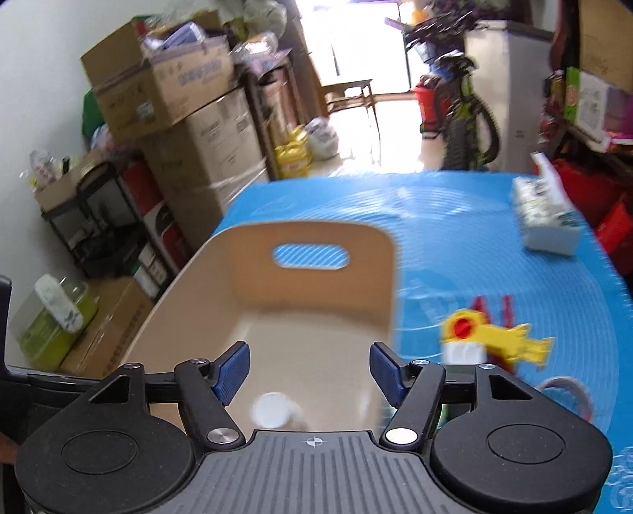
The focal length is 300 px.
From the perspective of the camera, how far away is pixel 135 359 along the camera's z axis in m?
0.215

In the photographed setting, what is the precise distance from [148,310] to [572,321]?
1138 mm

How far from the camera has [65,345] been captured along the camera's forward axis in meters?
0.668

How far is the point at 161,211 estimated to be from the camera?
107.5cm

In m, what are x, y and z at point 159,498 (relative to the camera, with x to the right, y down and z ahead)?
(-0.027, 0.040, 0.033)

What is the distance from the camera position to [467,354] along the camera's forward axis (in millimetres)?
232

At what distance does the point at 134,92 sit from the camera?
0.666m

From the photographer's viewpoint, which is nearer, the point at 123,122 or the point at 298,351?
the point at 298,351

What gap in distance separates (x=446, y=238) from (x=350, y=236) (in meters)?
0.200

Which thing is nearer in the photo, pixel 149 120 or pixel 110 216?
pixel 149 120

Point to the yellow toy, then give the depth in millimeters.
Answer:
(490, 337), 243 millimeters

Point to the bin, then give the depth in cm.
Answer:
[316,234], 30.3 cm

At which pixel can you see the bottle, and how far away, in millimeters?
(273,409), 222 millimeters

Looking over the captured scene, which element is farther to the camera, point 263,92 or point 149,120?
point 263,92

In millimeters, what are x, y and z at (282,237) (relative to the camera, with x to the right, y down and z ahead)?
(-35, -21, 316)

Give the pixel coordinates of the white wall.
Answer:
(40, 76)

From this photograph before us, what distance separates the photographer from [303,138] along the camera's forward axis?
169.2 centimetres

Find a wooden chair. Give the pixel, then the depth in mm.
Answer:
(352, 96), 2252 mm

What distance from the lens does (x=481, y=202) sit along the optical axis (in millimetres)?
462

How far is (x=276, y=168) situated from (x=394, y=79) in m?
2.151

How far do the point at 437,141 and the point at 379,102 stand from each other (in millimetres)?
1229

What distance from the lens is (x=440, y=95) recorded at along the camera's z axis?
140.4 centimetres
